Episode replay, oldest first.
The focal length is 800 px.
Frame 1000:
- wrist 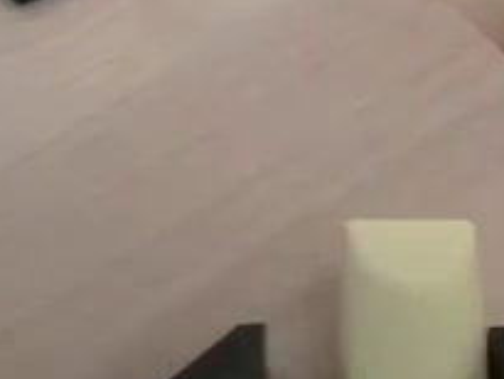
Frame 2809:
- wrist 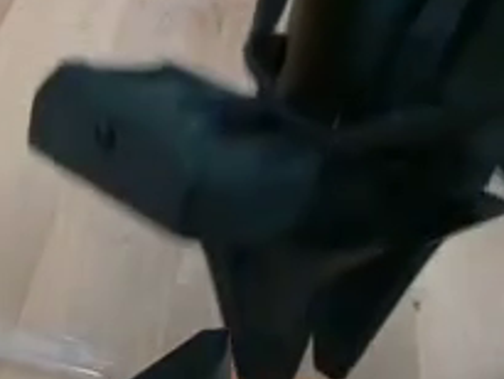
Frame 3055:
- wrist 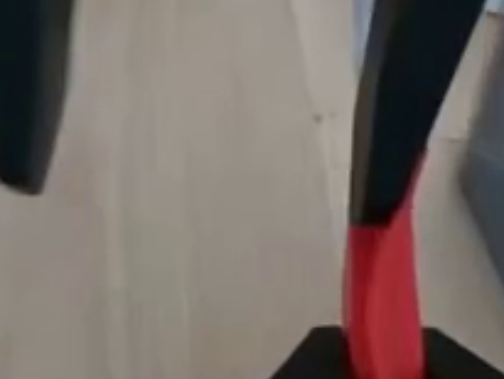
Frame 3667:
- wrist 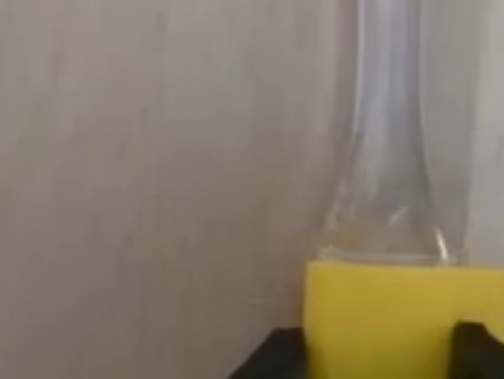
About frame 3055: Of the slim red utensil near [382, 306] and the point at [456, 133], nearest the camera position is the slim red utensil near [382, 306].
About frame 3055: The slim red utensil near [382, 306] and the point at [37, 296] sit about 14.6 cm from each other.
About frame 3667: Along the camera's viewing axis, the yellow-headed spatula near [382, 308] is 8.9 cm out.
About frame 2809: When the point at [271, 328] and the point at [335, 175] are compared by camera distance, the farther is the point at [271, 328].
